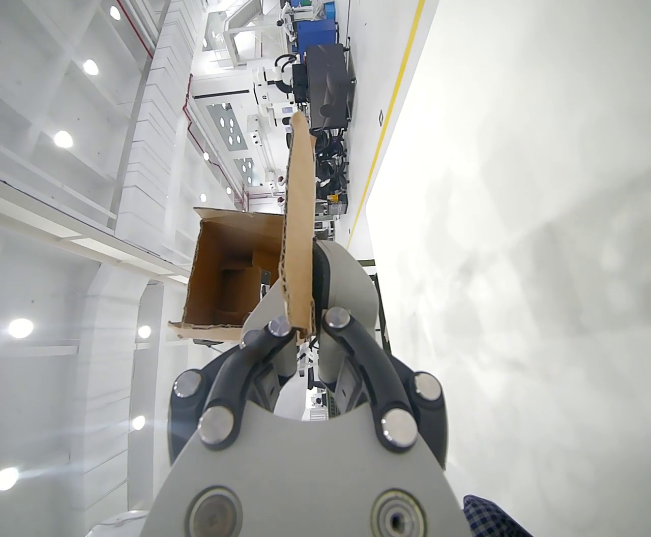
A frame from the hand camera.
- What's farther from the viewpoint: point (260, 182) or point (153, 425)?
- Point (260, 182).
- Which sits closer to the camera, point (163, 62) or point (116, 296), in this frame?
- Point (116, 296).
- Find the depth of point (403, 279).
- 0.52 m.
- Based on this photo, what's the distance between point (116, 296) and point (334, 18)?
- 5.27 m.
